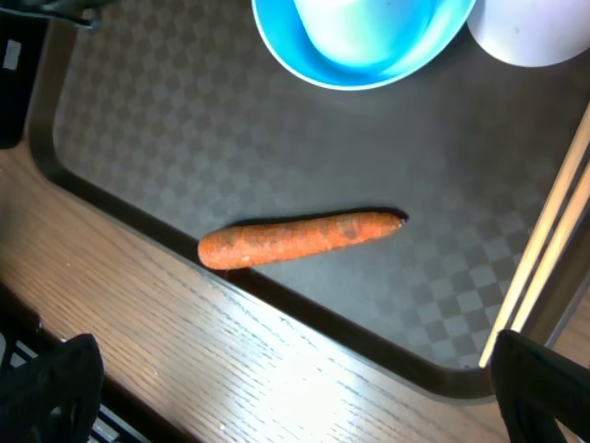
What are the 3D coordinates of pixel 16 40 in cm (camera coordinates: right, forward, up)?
(-22.1, 31.0, 14.4)

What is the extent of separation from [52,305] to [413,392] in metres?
0.31

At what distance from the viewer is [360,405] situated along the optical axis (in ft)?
0.90

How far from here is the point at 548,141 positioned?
8.86 inches

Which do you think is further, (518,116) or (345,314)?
(345,314)

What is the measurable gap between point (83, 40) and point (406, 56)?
0.26 metres

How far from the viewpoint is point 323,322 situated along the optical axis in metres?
0.27

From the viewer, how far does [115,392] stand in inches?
13.42

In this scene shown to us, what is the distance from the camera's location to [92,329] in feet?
1.12

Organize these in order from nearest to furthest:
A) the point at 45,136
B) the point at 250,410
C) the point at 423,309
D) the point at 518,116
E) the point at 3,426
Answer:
the point at 3,426, the point at 518,116, the point at 423,309, the point at 250,410, the point at 45,136

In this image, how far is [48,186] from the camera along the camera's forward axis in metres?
0.33

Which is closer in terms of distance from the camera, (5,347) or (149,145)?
(149,145)

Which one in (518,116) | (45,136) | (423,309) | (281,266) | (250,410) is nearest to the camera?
(518,116)

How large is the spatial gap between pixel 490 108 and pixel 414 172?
55mm

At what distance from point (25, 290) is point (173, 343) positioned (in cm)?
16.3

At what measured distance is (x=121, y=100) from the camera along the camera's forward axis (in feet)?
1.02

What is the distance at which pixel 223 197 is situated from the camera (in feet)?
0.95

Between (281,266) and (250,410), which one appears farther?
(250,410)

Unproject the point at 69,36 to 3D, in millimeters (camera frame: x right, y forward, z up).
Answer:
(-182, 318, 150)

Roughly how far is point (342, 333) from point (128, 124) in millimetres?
225

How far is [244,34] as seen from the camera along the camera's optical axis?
27.5 cm

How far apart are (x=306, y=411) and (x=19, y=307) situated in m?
0.28

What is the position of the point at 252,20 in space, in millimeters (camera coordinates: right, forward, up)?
(-29, 272, 137)
